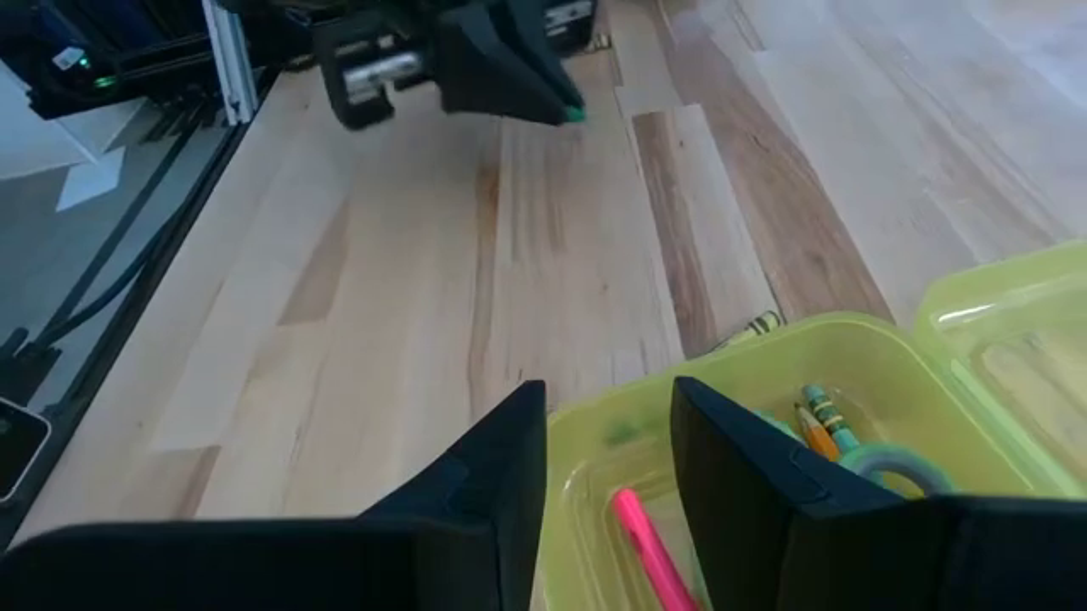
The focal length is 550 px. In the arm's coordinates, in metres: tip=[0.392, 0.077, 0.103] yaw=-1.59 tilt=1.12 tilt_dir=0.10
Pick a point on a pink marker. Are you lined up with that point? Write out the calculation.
Pink marker: at (654, 549)
Going straight down, the gripper lands at: (659, 559)
Offset right in the image ≈ -0.001 m
Offset up in the image ≈ 0.004 m
Image right, in the arm's axes = (cos(yaw), sin(yaw)) = (cos(-1.59), sin(-1.59)) = (-0.019, -1.000)
Image up, in the arm's axes = (-sin(yaw), cos(yaw)) = (1.000, -0.019)
Move = offset right × image right + offset up × image up = -0.001 × (-0.019, -1.000) + 0.004 × (1.000, -0.019) = (0.004, 0.001) m
Goal = tip + move = (0.392, 0.077) + (0.004, 0.001) = (0.396, 0.078) m
Distance to move = √(0.004² + 0.001²) = 0.004 m
Lined up (within 0.02 m)? 0.004 < 0.02, so yes
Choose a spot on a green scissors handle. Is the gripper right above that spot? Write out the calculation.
Green scissors handle: at (877, 462)
Going straight down, the gripper lands at: (659, 559)
Offset right in the image ≈ 0.074 m
Offset up in the image ≈ 0.022 m
Image right, in the arm's axes = (cos(yaw), sin(yaw)) = (cos(-1.59), sin(-1.59)) = (-0.019, -1.000)
Image up, in the arm's axes = (-sin(yaw), cos(yaw)) = (1.000, -0.019)
Move = offset right × image right + offset up × image up = 0.074 × (-0.019, -1.000) + 0.022 × (1.000, -0.019) = (0.021, -0.074) m
Goal = tip + move = (0.392, 0.077) + (0.021, -0.074) = (0.413, 0.003) m
Distance to move = √(0.021² + (-0.074)²) = 0.077 m
Lined up (within 0.02 m)? 0.077 ≥ 0.02, so no
